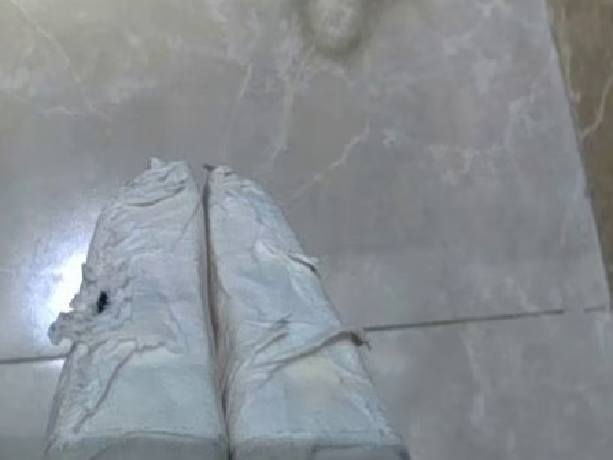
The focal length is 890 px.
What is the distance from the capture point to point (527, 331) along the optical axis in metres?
0.779

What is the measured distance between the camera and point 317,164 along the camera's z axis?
77.4 centimetres

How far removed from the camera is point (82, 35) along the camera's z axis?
29.55 inches

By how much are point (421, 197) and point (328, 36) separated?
0.163 meters

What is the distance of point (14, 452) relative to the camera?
68.0 cm

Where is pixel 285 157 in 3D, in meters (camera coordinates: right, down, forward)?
(-0.021, -0.062, 0.768)

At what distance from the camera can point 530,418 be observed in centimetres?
76.2

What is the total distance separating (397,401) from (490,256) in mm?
148

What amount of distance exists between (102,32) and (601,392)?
0.513m

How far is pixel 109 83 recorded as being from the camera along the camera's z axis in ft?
2.449

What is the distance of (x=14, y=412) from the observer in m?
0.687

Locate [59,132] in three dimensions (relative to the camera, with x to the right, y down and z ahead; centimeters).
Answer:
(-21.0, -8.3, 72.7)

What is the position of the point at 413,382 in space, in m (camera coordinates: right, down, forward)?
(0.082, 0.124, 0.750)

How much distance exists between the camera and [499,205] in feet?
2.625

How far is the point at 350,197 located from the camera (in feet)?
2.537
